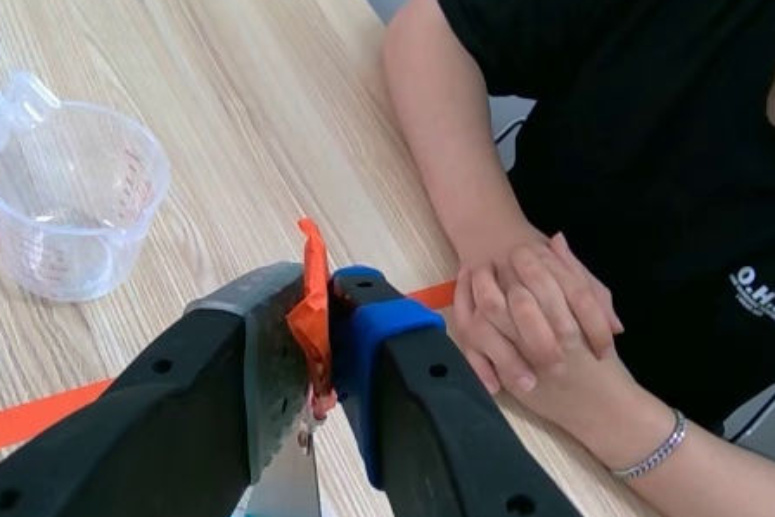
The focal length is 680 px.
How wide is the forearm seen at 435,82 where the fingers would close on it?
That'd be about 7.7 cm.

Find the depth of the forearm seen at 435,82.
60.3 cm from the camera.

